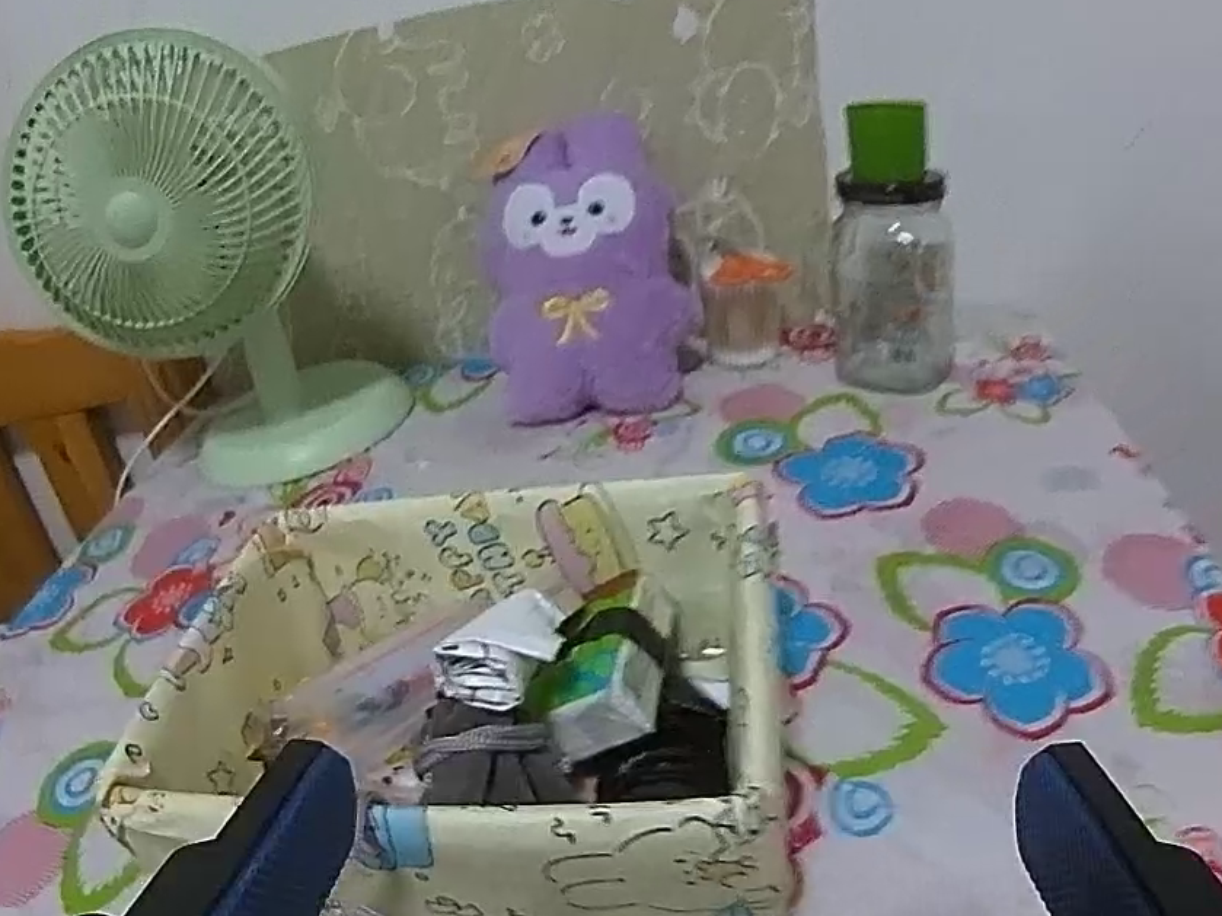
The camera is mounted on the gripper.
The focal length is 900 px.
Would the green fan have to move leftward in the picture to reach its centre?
no
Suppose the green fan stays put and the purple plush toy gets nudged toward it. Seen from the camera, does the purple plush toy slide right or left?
left
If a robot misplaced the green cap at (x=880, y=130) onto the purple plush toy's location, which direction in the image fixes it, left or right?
right
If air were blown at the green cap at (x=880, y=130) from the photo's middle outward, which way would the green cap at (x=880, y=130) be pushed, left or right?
right
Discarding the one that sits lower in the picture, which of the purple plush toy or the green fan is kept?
the green fan
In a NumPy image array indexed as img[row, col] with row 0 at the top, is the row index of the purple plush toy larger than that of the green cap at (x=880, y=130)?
yes
